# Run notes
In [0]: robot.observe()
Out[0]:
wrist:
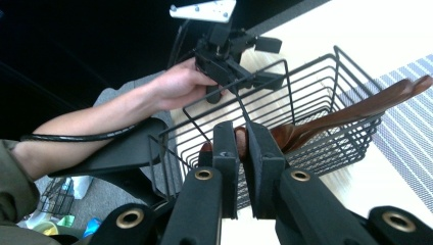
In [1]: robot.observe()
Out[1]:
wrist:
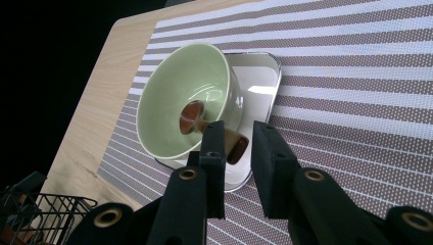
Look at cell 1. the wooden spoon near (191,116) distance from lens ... 24.1 cm
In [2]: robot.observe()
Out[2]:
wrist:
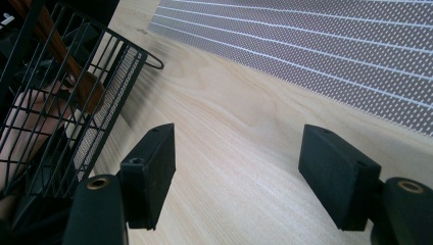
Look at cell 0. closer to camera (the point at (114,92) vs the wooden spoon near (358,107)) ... the wooden spoon near (358,107)
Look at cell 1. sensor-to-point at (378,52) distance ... 18.6 cm
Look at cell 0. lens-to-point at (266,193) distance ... 7.9 cm
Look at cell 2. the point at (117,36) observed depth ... 23.8 cm
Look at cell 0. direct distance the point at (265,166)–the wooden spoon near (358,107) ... 14.4 cm
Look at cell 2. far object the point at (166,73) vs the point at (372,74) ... the point at (166,73)
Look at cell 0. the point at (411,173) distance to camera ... 25.3 cm
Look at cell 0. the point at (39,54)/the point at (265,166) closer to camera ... the point at (265,166)
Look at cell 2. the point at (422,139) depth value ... 10.2 cm
